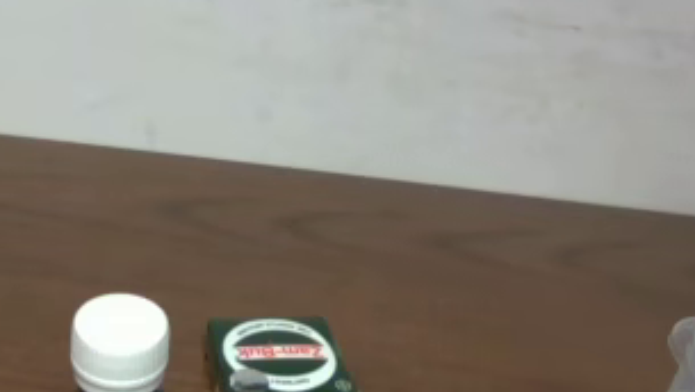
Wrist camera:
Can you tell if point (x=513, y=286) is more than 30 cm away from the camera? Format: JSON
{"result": true}
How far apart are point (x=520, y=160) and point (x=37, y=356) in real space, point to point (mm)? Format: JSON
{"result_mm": 419}
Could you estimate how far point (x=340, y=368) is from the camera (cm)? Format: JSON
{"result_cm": 35.7}
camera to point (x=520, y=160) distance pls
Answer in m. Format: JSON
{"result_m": 0.633}
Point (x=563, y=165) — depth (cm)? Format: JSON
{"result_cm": 63.8}
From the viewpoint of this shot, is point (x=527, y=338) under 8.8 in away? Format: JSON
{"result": false}
